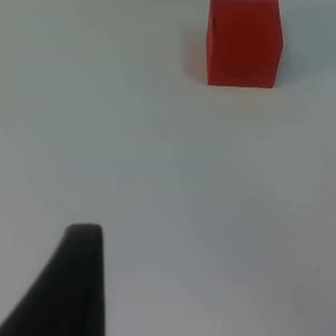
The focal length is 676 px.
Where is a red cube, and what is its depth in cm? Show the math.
Location: (242, 42)
Edge pixels: (207, 40), (282, 43)
Size in pixels = √((282 − 207)² + (43 − 40)²) = 75 px
Physical size ≈ 5.2 cm
Distance from the camera = focal length × physical size / size in pixels = 676 × 5.2 / 75 = 46.9 cm
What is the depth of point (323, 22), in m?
0.552
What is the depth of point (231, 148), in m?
0.473
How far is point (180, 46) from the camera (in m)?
0.536
